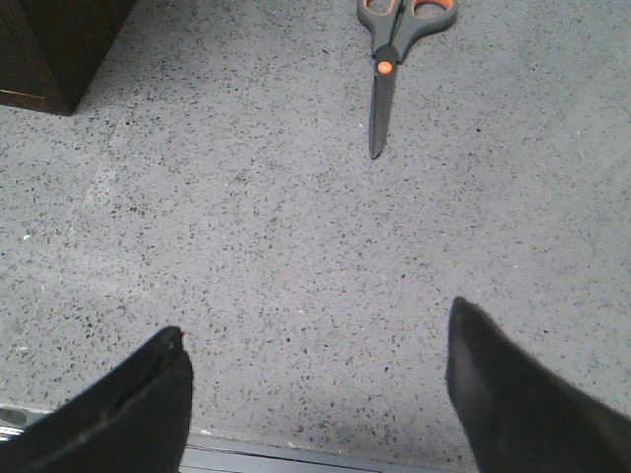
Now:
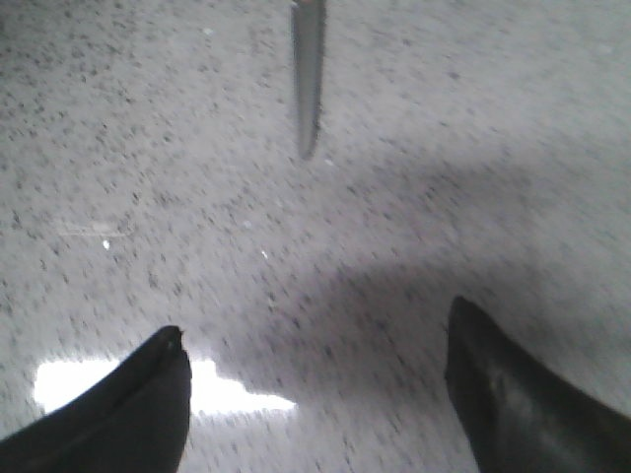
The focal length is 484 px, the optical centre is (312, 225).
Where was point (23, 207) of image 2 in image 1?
[170, 153]
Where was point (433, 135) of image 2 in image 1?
[465, 157]
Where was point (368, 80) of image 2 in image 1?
[420, 120]
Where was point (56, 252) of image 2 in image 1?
[189, 184]
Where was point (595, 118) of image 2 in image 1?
[574, 165]
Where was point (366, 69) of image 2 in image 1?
[419, 115]
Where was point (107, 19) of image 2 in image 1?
[250, 62]
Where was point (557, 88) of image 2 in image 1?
[548, 145]
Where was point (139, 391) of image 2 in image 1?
on the gripper
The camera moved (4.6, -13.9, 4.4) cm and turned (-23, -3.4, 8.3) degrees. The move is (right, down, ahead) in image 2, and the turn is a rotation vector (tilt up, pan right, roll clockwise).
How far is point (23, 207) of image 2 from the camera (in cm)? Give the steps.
Same point in image 1: (170, 153)
Lens distortion: small
With the camera's turn undone = (170, 153) rotated by (23, 3.4, -8.3) degrees = (157, -43)
Disparity in y = -43 - 207 = -250 px
Pixels from centre = -43 - 225 = -268 px
Depth = (focal length * move down - pixels from centre * move ahead) / disparity = (484 * (-13.9) - (-268) * 4.4) / (-250) = (-6727.6 - (-1179.2)) / (-250) = -5548.4 / (-250) = 22.2 cm
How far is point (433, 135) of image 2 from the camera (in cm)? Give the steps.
Same point in image 1: (465, 157)
Lens distortion: small
With the camera's turn undone = (465, 157) rotated by (23, 3.4, -8.3) degrees = (497, -100)
Disparity in y = -100 - 135 = -235 px
Pixels from centre = -100 - 225 = -325 px
Depth = (focal length * move down - pixels from centre * move ahead) / disparity = (484 * (-13.9) - (-325) * 4.4) / (-235) = (-6727.6 - (-1430)) / (-235) = -5297.6 / (-235) = 22.5 cm
